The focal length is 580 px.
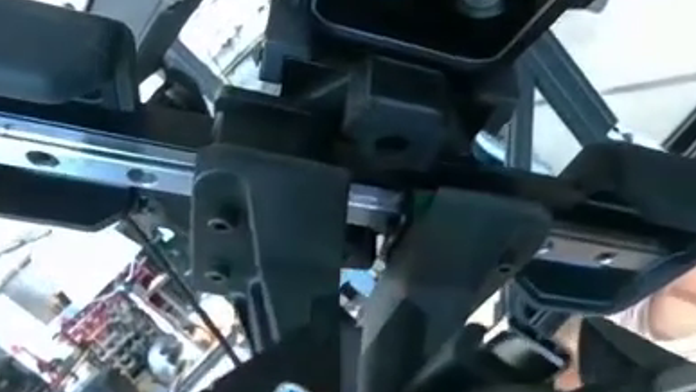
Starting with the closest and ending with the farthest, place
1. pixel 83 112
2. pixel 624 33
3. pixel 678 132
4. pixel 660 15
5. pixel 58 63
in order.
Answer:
pixel 58 63
pixel 83 112
pixel 678 132
pixel 660 15
pixel 624 33

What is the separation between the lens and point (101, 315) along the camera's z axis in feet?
18.53

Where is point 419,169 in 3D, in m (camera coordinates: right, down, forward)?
(0.017, -0.006, 0.133)

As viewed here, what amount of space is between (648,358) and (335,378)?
0.05 m

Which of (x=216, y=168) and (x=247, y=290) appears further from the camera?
(x=247, y=290)

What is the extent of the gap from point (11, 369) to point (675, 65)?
5.64 metres

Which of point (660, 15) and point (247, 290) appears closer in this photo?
point (247, 290)

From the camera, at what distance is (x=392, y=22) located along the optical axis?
12.4 centimetres

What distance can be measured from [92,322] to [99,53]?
19.890 feet

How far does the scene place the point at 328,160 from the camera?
122mm

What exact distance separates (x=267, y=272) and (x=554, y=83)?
542 millimetres

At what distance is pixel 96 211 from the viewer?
0.15 m

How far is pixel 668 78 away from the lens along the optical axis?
306.4 centimetres

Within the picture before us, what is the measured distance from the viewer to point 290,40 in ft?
0.41

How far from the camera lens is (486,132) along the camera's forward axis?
14.3 cm

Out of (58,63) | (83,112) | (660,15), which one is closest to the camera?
(58,63)

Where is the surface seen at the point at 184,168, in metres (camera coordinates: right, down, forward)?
(-0.036, -0.006, 0.137)

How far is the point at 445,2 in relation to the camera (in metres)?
0.12

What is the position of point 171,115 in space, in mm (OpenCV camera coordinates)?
(-40, -18, 144)

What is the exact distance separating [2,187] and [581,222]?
0.463ft

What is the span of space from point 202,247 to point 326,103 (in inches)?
1.65

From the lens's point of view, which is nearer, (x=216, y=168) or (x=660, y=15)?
(x=216, y=168)

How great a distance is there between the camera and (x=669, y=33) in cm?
288.4
